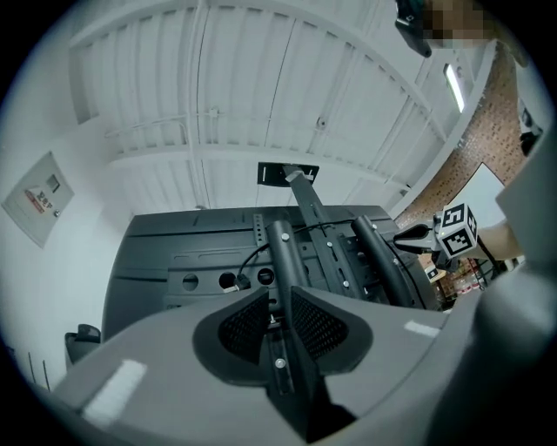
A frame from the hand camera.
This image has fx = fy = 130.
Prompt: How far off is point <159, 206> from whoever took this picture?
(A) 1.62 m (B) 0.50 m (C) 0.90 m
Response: A

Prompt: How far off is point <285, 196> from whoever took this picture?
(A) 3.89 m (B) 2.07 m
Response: B

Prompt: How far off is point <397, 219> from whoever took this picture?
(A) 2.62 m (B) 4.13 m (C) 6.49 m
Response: A

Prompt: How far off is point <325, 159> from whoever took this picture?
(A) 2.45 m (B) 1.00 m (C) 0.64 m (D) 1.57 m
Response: D

